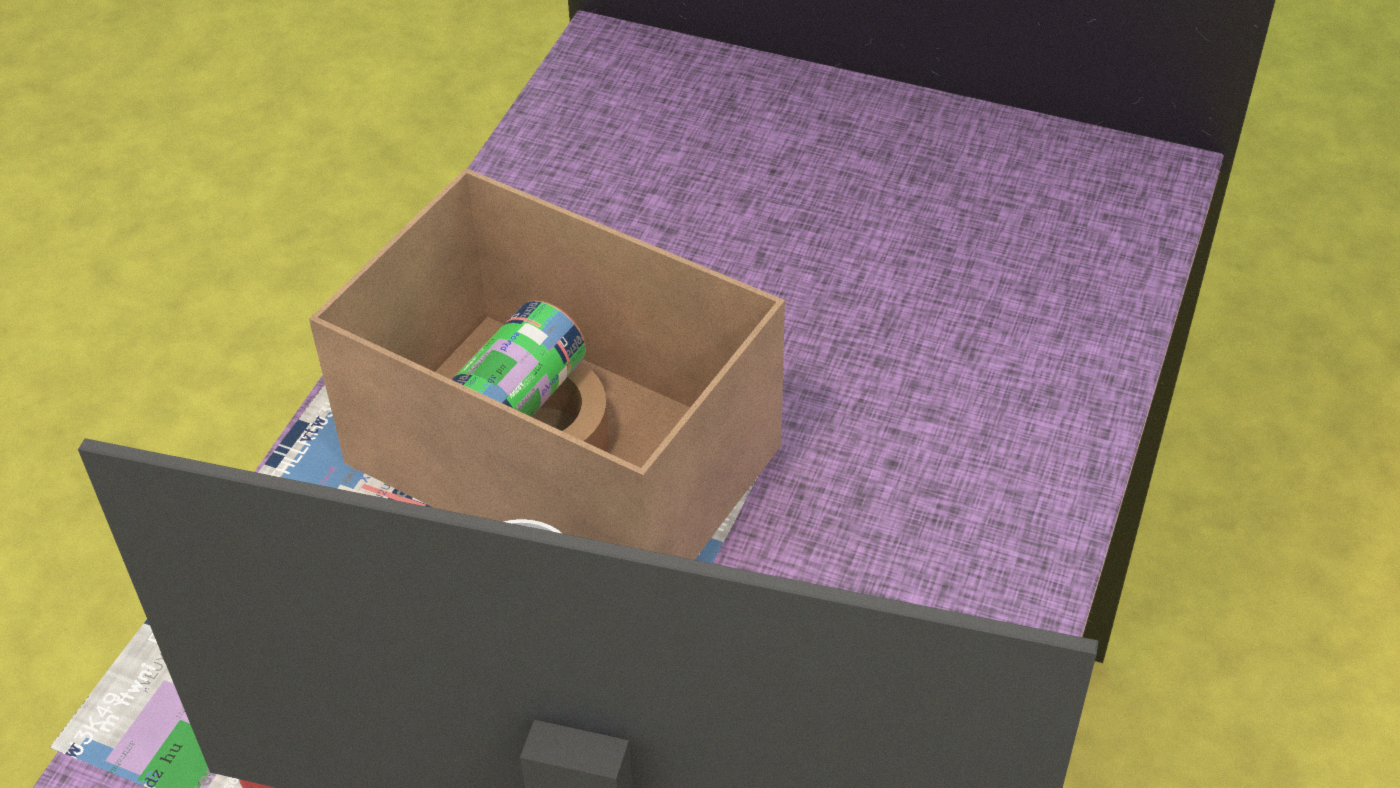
Report the depth value at the point at x=1318, y=735. Answer: 2.33 meters
depth of the can at x=526, y=358 Answer: 1.45 meters
Tell me the distance from the viewpoint to the point at x=521, y=39. Answer: 3.31 meters
Depth to the point at x=551, y=498, please. Answer: 1.38 meters
Which one is less deep in the scene, the point at x=862, y=682 or the point at x=404, y=215? Answer: The point at x=862, y=682
How distant is the can at x=526, y=358 from the point at x=1318, y=735? Answer: 1.35 meters
